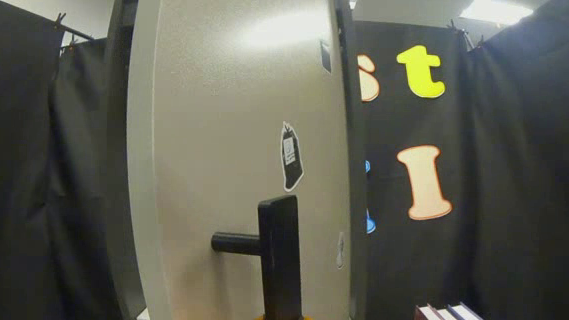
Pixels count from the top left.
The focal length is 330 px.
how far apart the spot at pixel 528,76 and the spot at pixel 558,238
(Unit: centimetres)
approx. 74.3 cm
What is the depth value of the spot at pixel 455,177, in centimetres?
approx. 131.1 cm
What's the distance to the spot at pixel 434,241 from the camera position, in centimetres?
approx. 126.6 cm
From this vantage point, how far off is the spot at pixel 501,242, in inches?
approx. 43.4 in
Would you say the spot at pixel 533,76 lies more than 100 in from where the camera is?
no
